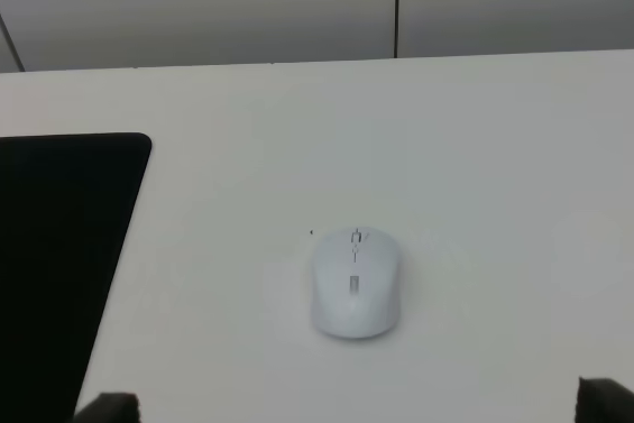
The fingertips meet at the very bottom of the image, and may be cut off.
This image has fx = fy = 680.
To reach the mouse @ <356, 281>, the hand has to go right.
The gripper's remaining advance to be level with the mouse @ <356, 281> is 0.317m.
